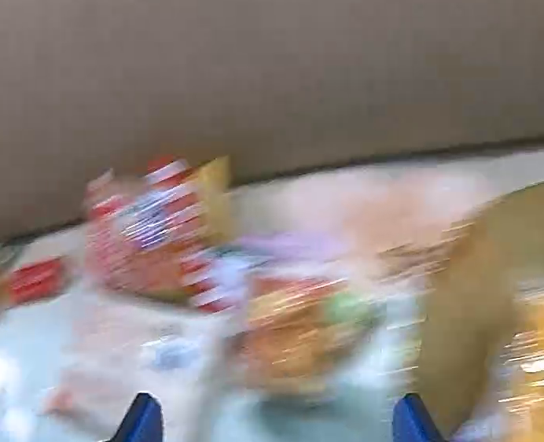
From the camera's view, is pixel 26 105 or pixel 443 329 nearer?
pixel 443 329

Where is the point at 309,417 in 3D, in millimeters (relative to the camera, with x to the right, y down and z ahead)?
(22, 114, 268)

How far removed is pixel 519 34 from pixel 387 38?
0.321 ft

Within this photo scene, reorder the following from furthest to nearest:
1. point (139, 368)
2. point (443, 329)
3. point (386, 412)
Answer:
point (139, 368), point (386, 412), point (443, 329)

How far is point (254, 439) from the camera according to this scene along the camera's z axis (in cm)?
26.7

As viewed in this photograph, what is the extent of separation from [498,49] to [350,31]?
0.108m

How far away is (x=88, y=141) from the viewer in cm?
36.1

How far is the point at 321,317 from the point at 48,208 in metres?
0.276

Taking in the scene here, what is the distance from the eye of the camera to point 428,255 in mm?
327

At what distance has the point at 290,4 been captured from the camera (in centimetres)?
29.7

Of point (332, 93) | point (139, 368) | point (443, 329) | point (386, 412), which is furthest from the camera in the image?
point (332, 93)

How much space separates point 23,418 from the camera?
311 millimetres

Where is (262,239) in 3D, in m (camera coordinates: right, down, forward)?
(-0.007, 0.014, 0.363)

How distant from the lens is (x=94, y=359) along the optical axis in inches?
11.89

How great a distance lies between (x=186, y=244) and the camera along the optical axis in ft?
0.983

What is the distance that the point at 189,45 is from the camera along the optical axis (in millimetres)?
314

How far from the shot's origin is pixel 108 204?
1.054 ft

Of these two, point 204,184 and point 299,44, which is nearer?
point 299,44

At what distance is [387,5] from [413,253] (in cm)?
17.1

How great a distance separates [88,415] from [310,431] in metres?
0.149

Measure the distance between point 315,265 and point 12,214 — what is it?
0.287m

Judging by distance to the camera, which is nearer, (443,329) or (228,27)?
(443,329)

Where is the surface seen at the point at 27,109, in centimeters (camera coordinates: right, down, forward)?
(-18.9, -9.2, 34.1)
